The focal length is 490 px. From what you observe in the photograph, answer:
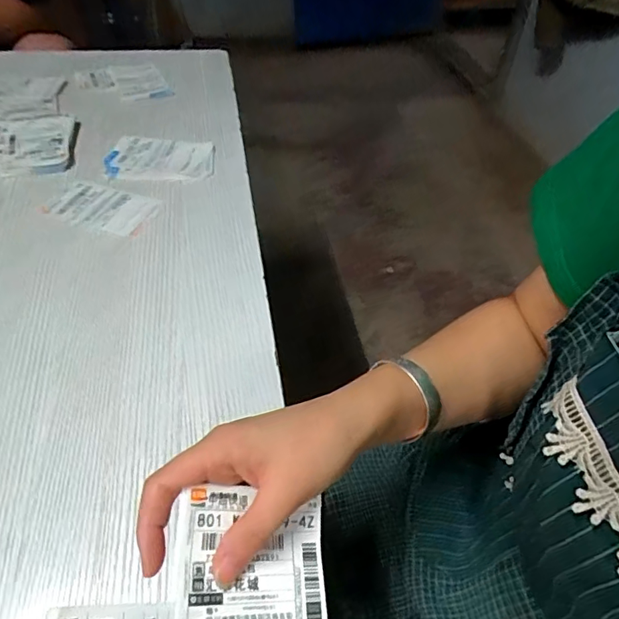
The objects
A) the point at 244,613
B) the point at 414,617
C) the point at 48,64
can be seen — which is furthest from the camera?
the point at 48,64

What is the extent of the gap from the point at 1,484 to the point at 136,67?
725 millimetres

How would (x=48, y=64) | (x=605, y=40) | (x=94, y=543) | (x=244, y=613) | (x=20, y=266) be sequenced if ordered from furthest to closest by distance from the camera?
1. (x=605, y=40)
2. (x=48, y=64)
3. (x=20, y=266)
4. (x=94, y=543)
5. (x=244, y=613)

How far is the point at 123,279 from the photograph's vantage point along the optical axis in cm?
51.3

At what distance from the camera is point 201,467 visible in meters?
0.253

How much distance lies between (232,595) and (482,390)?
0.209 meters

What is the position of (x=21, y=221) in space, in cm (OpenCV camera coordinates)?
(-32.9, -10.0, 56.1)

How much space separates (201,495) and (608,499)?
0.198 m

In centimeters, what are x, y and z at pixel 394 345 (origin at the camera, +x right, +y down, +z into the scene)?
(23.5, 9.9, 135.5)

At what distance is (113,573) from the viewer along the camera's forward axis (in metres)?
0.323

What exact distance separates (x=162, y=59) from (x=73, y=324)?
0.613 m

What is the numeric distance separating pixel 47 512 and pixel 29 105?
0.613 m

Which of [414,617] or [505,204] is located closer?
[414,617]

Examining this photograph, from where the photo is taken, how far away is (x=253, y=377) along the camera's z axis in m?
0.439

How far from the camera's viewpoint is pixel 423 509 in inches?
16.52

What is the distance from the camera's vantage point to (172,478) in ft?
0.821

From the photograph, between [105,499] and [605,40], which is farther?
[605,40]

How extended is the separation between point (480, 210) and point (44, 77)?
1.508 m

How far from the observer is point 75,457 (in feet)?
1.229

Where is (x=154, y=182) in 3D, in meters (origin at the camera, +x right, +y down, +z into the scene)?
(-0.196, -0.160, 0.620)

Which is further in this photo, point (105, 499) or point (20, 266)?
point (20, 266)

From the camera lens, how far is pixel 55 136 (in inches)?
25.80

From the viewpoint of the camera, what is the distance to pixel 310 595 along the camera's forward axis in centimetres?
25.6
